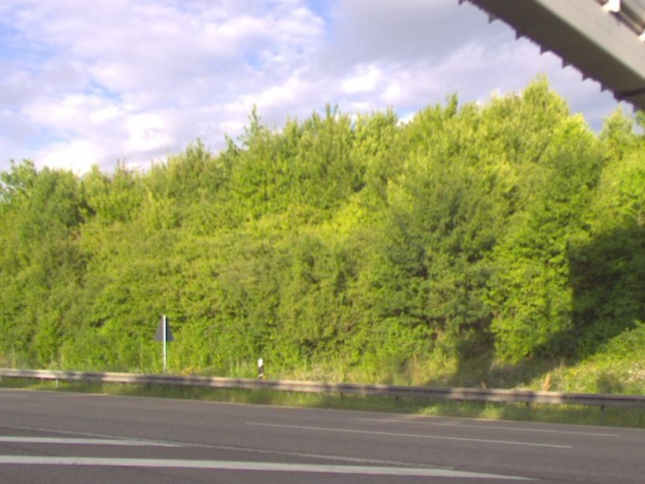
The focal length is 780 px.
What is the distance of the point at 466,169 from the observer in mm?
33253

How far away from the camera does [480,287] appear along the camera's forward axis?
2804cm

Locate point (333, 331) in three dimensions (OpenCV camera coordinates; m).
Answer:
(0.45, 3.35, 30.00)

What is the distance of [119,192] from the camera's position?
5549 cm

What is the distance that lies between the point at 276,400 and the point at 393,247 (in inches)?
325

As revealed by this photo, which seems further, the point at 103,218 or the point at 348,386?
the point at 103,218

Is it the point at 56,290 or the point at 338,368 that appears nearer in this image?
the point at 338,368

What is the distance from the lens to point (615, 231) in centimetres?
2629

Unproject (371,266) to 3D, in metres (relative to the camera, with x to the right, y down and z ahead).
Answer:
(2.07, 1.02, 32.84)

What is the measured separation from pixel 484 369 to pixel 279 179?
2271cm

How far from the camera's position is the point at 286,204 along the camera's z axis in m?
44.5

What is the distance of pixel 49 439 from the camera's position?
39.0ft

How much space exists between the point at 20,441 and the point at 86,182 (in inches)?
1898

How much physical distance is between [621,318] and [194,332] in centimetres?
1756

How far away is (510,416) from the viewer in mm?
20337

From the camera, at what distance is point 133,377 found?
32620 millimetres

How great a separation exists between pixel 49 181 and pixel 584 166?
39739mm

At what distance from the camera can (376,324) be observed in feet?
99.0

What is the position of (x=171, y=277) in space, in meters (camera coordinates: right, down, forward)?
(-7.13, 1.62, 37.11)

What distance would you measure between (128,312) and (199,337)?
14.6 ft

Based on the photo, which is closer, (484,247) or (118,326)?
(484,247)

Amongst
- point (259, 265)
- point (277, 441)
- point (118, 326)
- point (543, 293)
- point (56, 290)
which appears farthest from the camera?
point (56, 290)

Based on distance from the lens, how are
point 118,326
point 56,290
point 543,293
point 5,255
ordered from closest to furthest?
point 543,293 → point 118,326 → point 56,290 → point 5,255
